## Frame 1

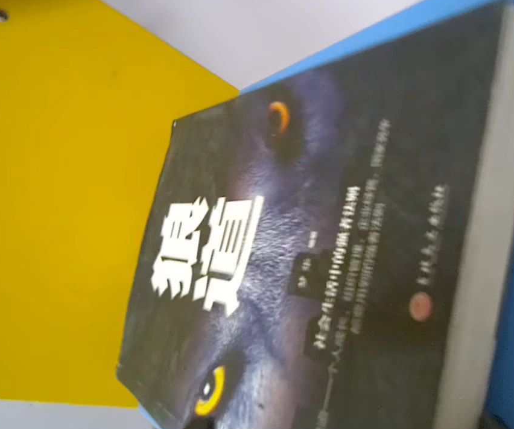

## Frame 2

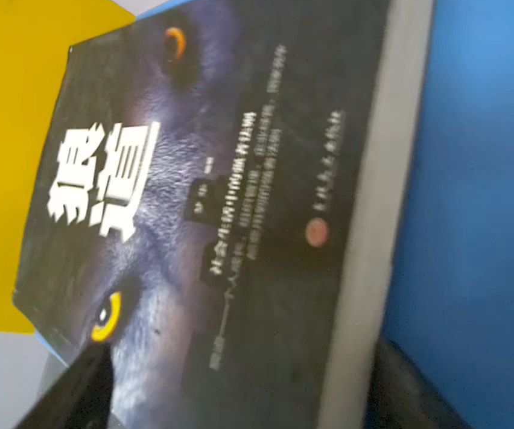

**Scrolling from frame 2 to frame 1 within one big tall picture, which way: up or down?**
up

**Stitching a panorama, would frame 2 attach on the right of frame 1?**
yes

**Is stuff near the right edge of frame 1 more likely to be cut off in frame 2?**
no

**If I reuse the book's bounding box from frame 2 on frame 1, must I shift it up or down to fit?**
down

